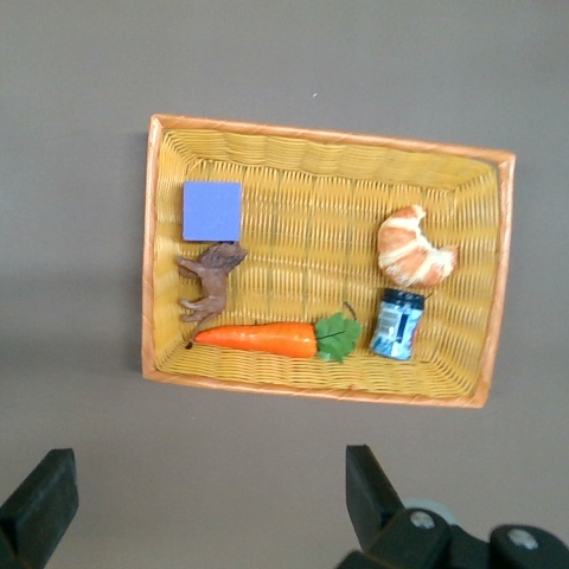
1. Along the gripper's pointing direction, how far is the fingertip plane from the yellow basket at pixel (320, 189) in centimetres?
approx. 39.8 centimetres
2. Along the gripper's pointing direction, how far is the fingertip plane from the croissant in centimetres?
approx. 35.6 centimetres
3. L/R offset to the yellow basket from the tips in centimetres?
right: 10.7 centimetres
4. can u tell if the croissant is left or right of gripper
right
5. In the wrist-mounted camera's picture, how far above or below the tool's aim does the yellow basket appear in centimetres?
up: 13.0 centimetres
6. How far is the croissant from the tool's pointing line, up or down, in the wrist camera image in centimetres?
up: 4.7 centimetres
